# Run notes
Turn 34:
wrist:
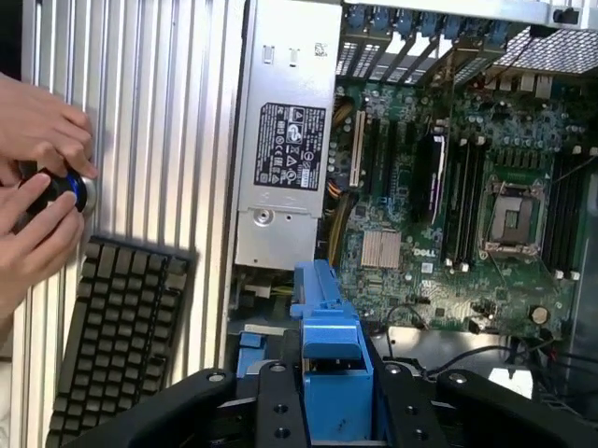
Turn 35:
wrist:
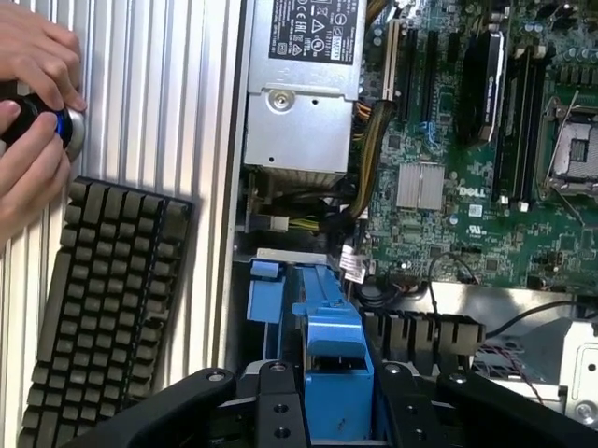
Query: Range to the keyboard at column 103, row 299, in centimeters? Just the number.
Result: 37.2
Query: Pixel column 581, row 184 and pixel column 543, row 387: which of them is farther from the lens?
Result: pixel column 581, row 184
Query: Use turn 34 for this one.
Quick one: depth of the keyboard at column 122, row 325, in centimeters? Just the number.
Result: 43.3
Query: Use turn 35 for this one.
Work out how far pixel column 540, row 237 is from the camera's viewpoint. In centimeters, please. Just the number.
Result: 37.0
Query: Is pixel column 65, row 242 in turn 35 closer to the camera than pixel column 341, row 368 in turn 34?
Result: no
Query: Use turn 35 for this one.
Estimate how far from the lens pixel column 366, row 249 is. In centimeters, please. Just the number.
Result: 37.3
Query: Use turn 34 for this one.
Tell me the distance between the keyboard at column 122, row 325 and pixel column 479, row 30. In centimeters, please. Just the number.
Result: 47.8
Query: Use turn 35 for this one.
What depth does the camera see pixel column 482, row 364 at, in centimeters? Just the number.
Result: 32.3
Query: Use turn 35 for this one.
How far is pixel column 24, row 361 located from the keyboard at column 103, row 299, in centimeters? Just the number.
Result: 13.8
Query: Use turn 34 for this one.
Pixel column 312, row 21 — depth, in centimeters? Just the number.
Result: 28.0
